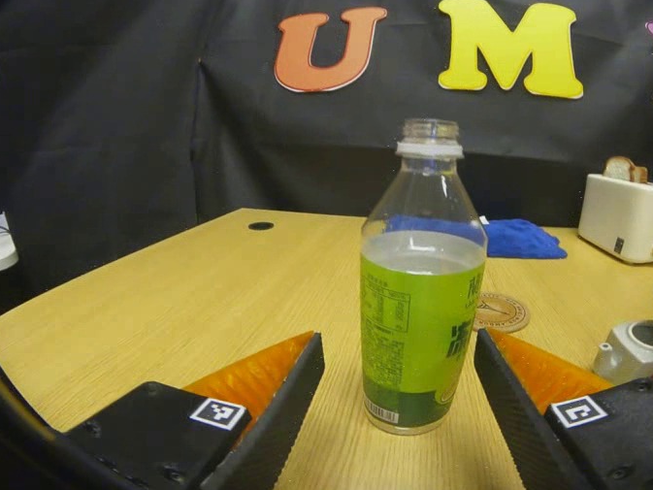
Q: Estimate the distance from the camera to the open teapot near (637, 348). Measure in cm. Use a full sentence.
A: The range from the camera to the open teapot near (637, 348) is 9.9 centimetres.
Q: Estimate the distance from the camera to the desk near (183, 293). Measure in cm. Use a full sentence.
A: The range from the camera to the desk near (183, 293) is 33.3 centimetres.
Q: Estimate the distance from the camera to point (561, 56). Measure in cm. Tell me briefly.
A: The range from the camera to point (561, 56) is 40.7 centimetres.
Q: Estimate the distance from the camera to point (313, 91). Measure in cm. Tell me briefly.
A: The range from the camera to point (313, 91) is 63.3 centimetres.
